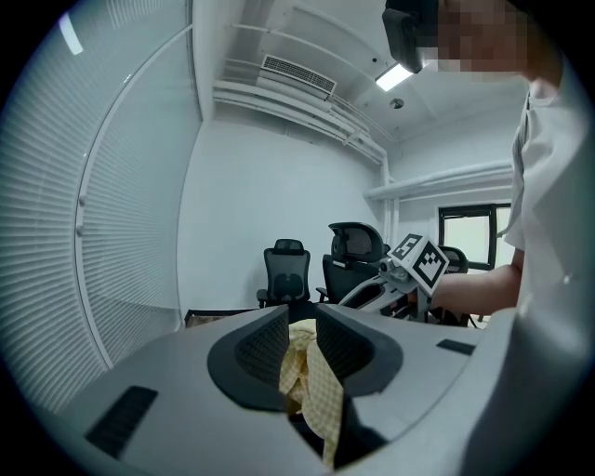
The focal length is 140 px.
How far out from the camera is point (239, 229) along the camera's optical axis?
153.4 centimetres

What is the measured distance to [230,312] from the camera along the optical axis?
1.507 meters

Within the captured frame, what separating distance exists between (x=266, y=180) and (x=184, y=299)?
1.672 meters

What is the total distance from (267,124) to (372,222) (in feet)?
7.953

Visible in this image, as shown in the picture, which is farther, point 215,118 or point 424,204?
point 424,204

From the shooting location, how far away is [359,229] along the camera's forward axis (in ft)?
1.865

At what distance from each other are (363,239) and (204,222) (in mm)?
1488

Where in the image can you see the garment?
[310,376]

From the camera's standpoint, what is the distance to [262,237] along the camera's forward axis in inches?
65.52

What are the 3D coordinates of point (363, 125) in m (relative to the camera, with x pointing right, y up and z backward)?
(0.994, 1.716, -1.701)

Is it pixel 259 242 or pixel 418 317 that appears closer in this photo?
pixel 418 317

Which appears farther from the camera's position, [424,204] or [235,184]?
[424,204]

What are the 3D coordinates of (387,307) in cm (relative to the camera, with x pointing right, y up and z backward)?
(12.6, -9.9, -16.7)

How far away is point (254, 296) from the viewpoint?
1638 millimetres

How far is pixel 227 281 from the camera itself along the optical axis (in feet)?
4.893

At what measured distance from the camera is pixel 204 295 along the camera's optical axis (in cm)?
136.8

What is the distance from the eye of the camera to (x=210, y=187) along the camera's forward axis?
134.9cm

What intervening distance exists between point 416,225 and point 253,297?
2661 mm
